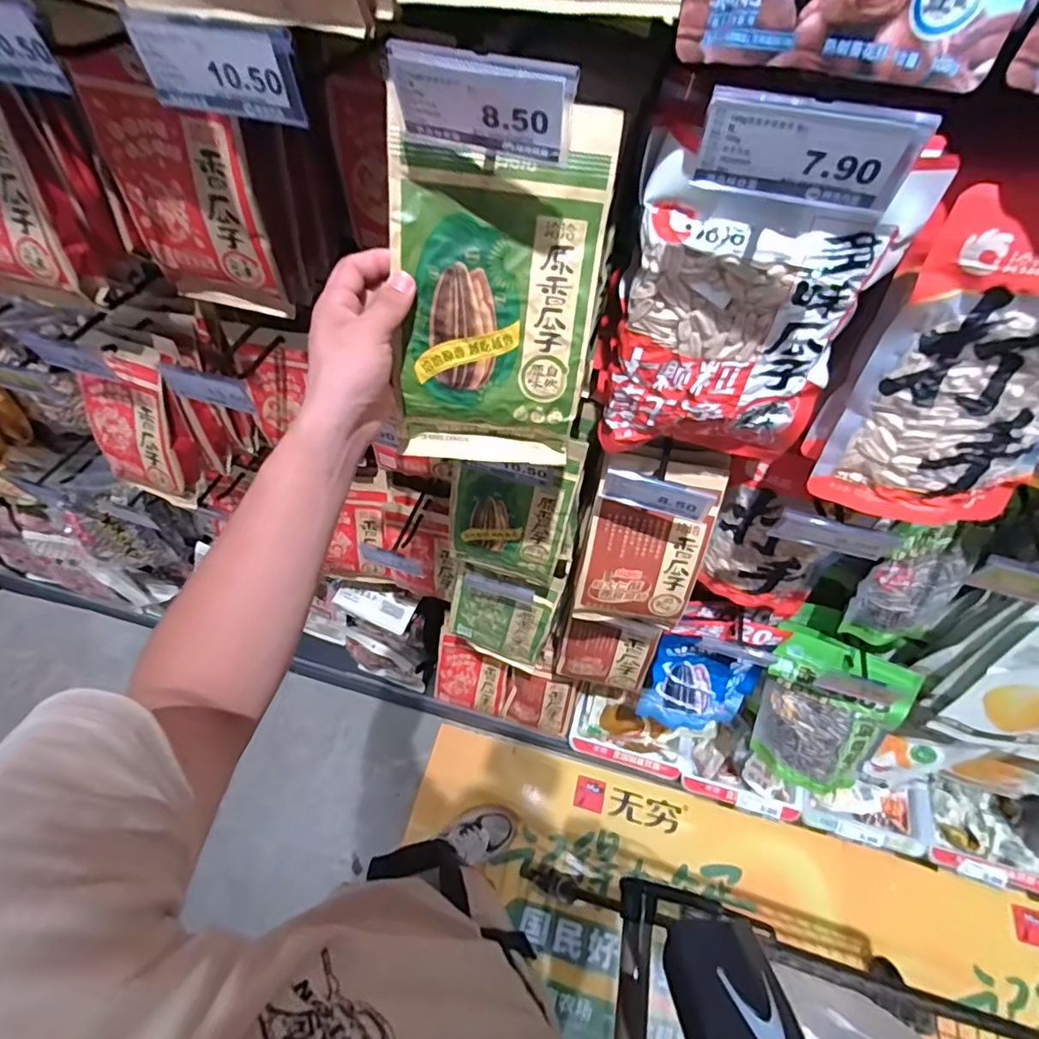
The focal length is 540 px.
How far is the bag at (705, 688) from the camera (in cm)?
87.6
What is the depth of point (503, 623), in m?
0.905
